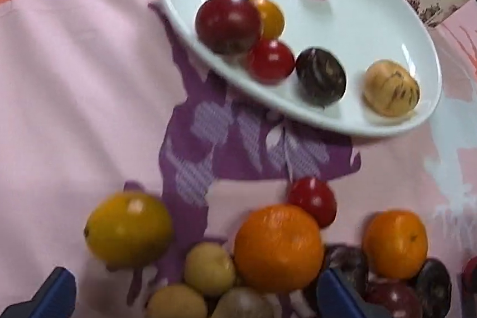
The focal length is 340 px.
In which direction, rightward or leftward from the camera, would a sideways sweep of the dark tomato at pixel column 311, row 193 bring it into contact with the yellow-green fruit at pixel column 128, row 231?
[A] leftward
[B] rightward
A
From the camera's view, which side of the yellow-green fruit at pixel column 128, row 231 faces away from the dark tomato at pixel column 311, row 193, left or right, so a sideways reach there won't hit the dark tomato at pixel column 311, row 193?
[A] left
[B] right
A
